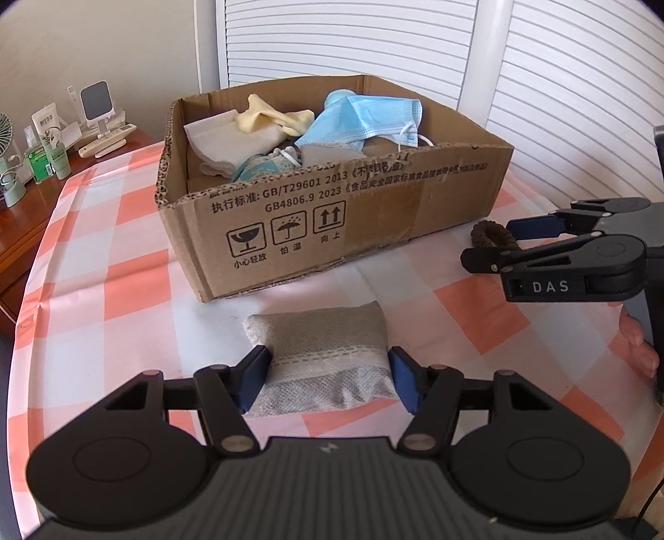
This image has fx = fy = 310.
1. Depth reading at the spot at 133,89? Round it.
0.63 meters
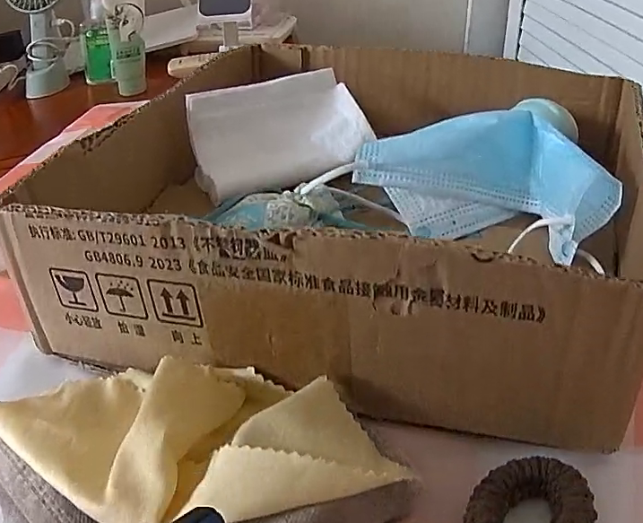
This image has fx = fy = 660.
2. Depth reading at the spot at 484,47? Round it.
1.04 meters
